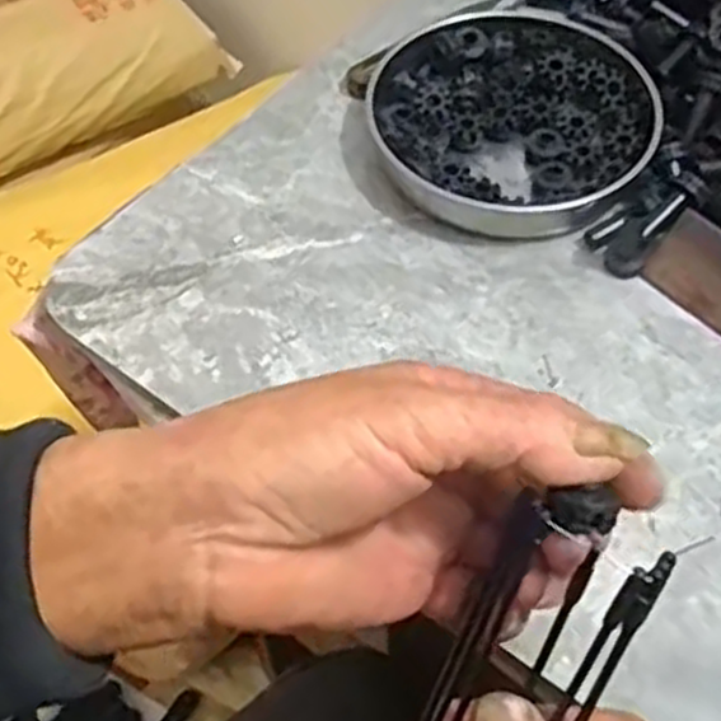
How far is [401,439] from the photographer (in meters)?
0.235

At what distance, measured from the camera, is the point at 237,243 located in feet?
1.483

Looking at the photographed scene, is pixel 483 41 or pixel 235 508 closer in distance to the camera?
pixel 235 508

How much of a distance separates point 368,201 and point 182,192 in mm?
92

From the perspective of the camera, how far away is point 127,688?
43.15 inches

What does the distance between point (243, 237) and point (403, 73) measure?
0.125 meters

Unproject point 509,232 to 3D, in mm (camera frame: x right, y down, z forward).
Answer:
(71, -61, 452)

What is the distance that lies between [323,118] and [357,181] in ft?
0.166

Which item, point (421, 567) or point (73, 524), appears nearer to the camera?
point (73, 524)

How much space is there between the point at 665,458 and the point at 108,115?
97.1 cm

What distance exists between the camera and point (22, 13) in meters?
1.105

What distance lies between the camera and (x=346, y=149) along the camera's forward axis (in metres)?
0.489

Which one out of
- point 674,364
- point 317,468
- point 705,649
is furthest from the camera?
point 674,364

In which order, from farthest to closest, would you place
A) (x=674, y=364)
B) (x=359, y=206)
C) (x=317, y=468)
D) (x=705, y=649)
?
(x=359, y=206) > (x=674, y=364) > (x=705, y=649) > (x=317, y=468)

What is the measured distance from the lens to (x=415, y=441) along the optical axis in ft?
0.774

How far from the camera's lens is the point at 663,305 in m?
0.431

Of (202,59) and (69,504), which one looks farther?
(202,59)

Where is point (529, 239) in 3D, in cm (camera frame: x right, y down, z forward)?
(8.0, -5.7, 45.0)

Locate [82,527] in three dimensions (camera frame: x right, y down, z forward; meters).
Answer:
(-0.069, 0.041, 0.239)

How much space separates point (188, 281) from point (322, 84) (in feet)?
0.496

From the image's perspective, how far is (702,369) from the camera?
410 mm

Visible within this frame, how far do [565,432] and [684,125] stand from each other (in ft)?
0.968

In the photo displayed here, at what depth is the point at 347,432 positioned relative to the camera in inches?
9.22
